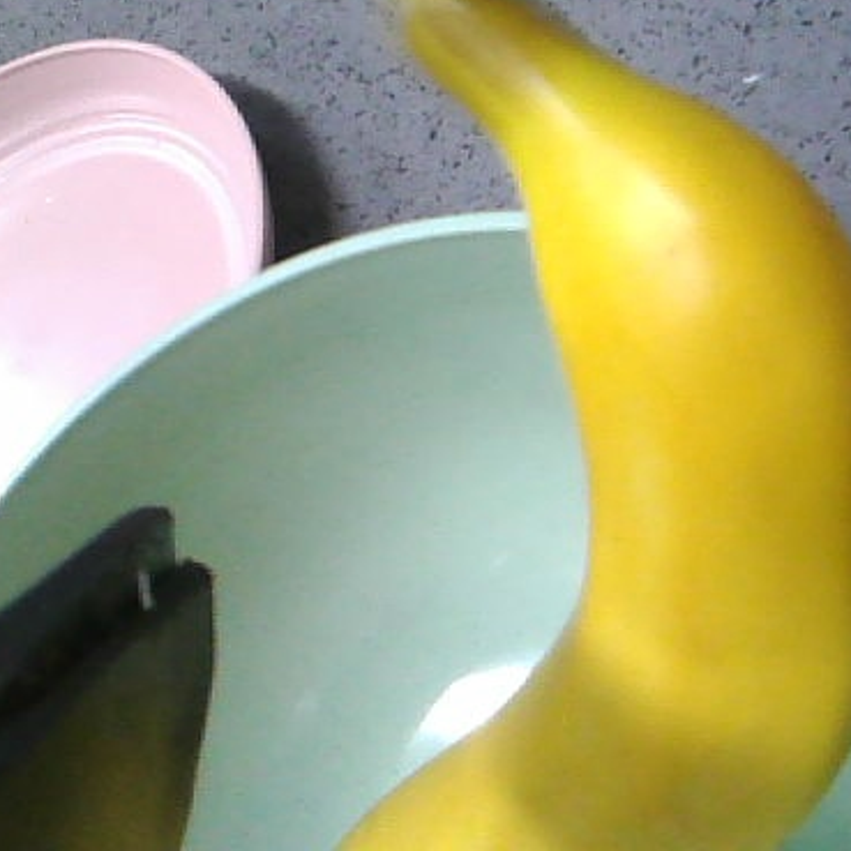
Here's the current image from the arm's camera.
The yellow banana at (697, 702) vs. the green bowl at (354, 434): which is closer to the gripper fingertips?
The yellow banana.
Seen from the camera, does the yellow banana at (697, 702) appear closer or farther than the pink plate at (72, 204)?
Closer.
In this wrist camera shot, should the pink plate at (72, 204) be moved to the right or to the left to line up with the gripper?
Right.
For moving the pink plate at (72, 204) to the yellow banana at (697, 702), state the direction in the image: up or down.
Down.
